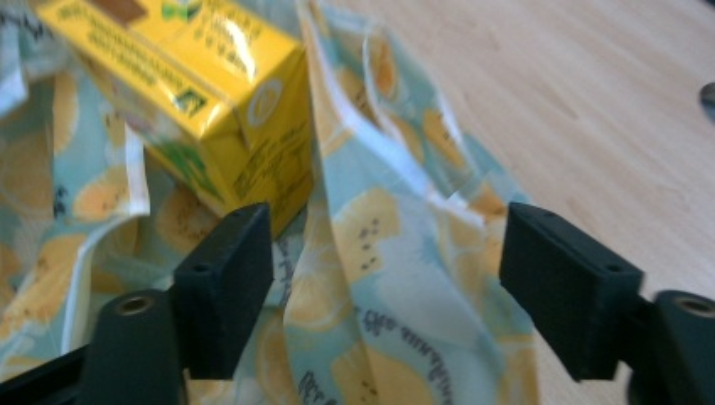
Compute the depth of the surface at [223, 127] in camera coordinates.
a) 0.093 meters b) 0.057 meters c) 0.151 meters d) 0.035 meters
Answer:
a
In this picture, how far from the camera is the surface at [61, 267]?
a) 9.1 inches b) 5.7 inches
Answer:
b
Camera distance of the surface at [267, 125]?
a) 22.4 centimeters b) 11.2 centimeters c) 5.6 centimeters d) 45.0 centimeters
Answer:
b
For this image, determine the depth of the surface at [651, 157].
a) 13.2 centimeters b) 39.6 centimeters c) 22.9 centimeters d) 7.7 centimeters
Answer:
c
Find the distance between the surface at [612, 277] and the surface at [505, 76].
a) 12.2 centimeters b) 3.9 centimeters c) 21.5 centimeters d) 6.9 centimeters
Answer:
c
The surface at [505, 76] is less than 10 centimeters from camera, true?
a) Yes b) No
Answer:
b
